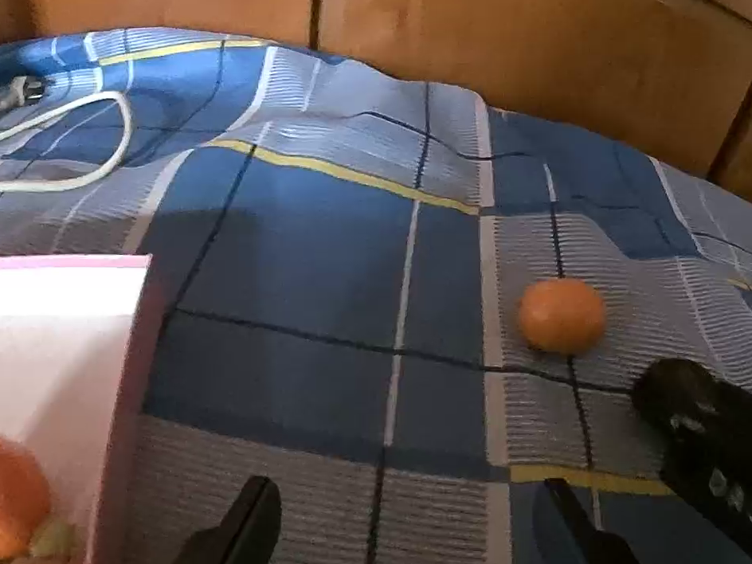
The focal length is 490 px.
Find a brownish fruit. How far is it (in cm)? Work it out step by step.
Position in the image: (562, 312)
Endpoints: (562, 278), (562, 354)
Size in pixels = 354 - 278 = 76 px
Real size ~ 3.1 cm
Depth = focal length * real size / size in pixels = 490 * 3.1 / 76 = 20.0 cm
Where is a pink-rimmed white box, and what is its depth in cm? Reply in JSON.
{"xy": [35, 351], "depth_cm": 15.2}
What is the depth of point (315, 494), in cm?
14.8
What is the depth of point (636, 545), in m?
0.152
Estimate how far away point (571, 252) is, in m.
0.240
